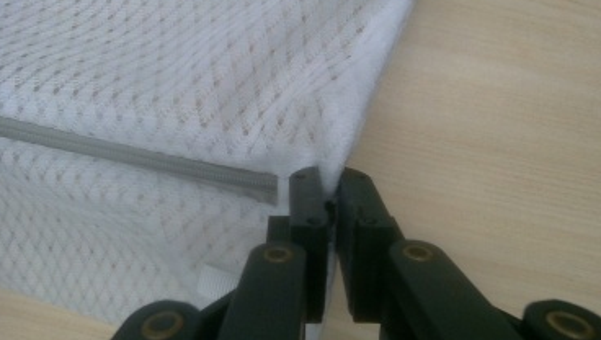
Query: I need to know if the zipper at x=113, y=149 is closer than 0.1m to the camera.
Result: No
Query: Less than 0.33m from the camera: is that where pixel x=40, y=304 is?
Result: Yes
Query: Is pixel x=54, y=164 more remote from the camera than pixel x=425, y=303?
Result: Yes
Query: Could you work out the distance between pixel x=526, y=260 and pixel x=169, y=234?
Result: Approximately 0.16m
